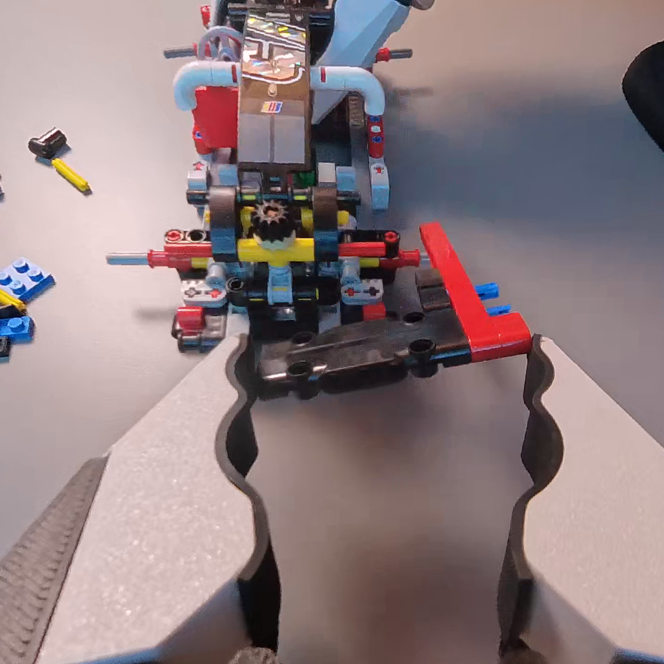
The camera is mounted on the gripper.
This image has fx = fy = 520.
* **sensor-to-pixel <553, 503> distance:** 7.6 cm.
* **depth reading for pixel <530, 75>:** 32.8 cm.
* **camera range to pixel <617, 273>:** 23.1 cm.
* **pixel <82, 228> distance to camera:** 24.8 cm.
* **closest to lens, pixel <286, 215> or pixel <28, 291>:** Pixel <286, 215>.
